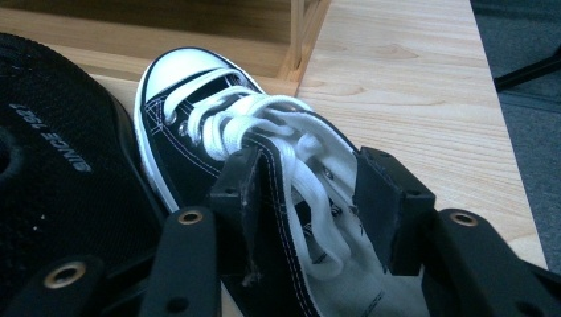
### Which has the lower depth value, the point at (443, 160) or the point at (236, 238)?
the point at (236, 238)

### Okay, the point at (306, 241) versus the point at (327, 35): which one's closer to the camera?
the point at (306, 241)

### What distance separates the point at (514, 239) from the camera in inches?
6.4 in

